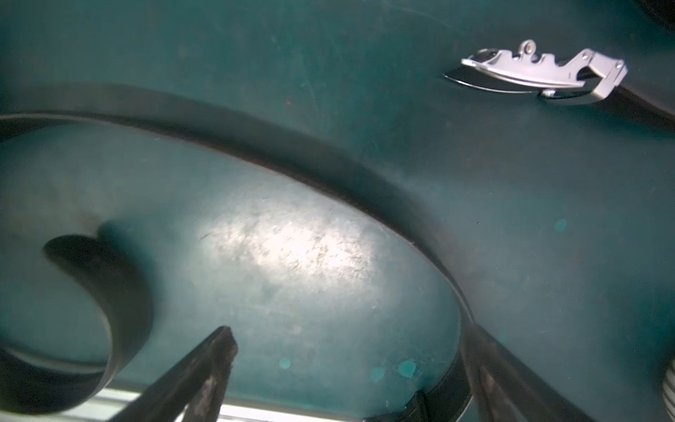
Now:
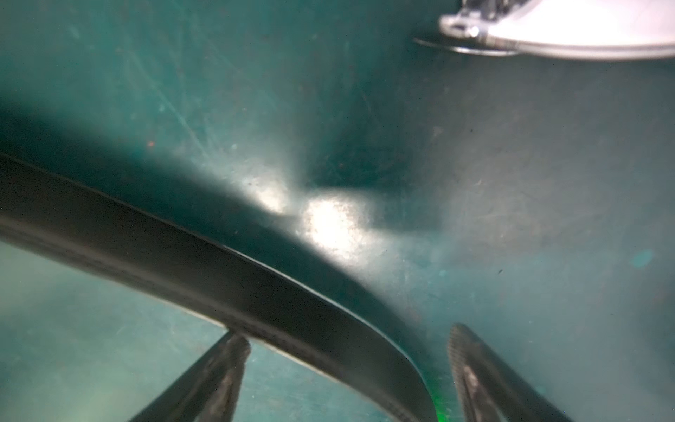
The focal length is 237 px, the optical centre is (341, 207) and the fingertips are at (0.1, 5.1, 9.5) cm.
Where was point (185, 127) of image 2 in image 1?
[312, 97]
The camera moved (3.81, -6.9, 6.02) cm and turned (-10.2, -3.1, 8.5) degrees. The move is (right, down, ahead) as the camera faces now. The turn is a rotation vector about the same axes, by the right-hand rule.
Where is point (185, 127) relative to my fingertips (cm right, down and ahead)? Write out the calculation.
In image 1: (312, 97)
Lens distortion: small
With the camera's turn undone = (312, 97) rotated by (10.2, 3.1, -8.5) degrees = (302, 47)
Disparity in x = 302 − 185 = 117 px
Pixels from centre = 302 − 341 = -39 px
Depth = (focal length × move right − pixels from centre × move ahead) / disparity = (237 × 3.81 − (-39) × 6.02) / 117 = (902.97 − (-234.78)) / 117 = 1137.75 / 117 = 9.7 cm
Right of the camera ≈ -6.4 cm
Down from the camera ≈ -3.1 cm
From the fingertips = (right, down, depth) − fingertips = (-6.4, -3.1, 9.7) − (0.1, 5.1, 9.5) = (-6.5, -8.2, 0.2) cm
If I closed now, would that point be between the fingertips? no
